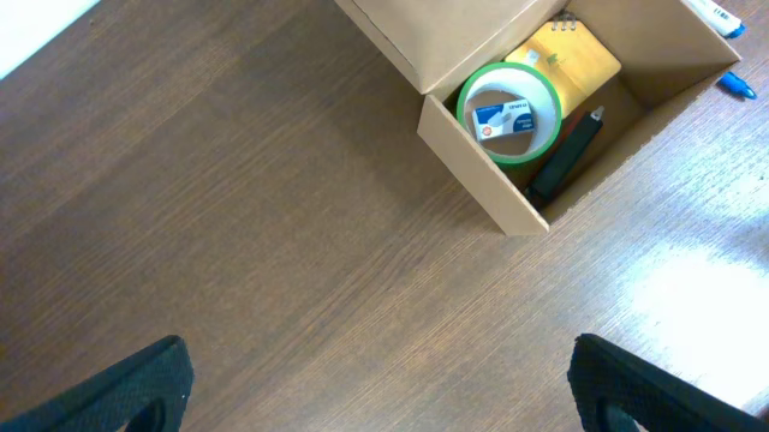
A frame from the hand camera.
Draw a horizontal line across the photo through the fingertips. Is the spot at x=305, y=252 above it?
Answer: yes
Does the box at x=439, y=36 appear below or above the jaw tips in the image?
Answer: above
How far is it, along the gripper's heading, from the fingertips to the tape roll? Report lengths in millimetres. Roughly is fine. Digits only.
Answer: 300
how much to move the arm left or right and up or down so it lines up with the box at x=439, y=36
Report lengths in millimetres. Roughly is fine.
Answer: right 40; up 66
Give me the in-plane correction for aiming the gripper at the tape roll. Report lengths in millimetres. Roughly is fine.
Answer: right 116; up 30
